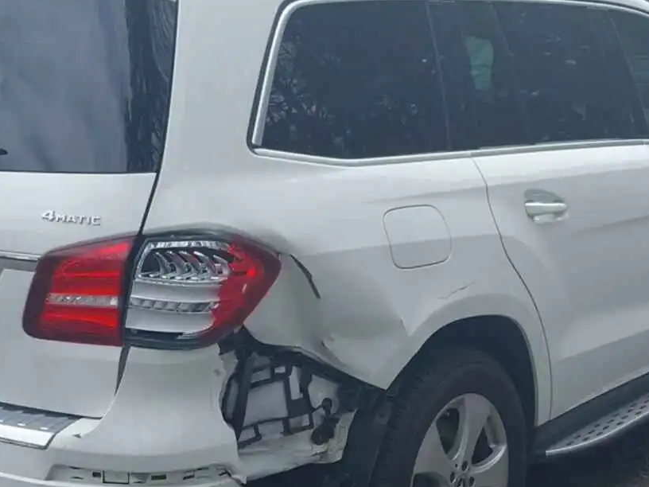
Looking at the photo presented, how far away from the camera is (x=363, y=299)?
351cm

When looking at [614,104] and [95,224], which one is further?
[614,104]

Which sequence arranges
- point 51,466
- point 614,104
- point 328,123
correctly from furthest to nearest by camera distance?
point 614,104
point 328,123
point 51,466

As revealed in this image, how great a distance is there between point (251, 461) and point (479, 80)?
1.61 m

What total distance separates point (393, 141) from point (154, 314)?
1.07m

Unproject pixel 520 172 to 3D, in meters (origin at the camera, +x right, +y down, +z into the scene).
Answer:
(0.63, -0.23, 4.24)

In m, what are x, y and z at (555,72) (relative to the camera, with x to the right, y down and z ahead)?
(0.82, -0.61, 4.70)

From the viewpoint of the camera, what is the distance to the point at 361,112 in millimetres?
3800

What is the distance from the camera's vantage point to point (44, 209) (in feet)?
10.5

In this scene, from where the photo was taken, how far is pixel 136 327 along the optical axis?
312 cm

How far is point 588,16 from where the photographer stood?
498cm

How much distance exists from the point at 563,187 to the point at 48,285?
1.93 metres

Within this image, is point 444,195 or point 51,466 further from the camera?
point 444,195

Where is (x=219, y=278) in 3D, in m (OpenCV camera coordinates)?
(-0.25, 0.09, 3.16)

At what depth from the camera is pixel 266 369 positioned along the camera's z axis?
11.0 ft

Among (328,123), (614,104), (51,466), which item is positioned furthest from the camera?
(614,104)

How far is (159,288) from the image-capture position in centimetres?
312

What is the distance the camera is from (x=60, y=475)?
10.2ft

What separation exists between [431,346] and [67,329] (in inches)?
45.3

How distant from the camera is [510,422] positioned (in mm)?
4157

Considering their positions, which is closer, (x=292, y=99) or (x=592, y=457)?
(x=292, y=99)

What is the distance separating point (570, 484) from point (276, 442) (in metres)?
2.26

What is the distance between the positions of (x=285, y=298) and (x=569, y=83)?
1868 mm
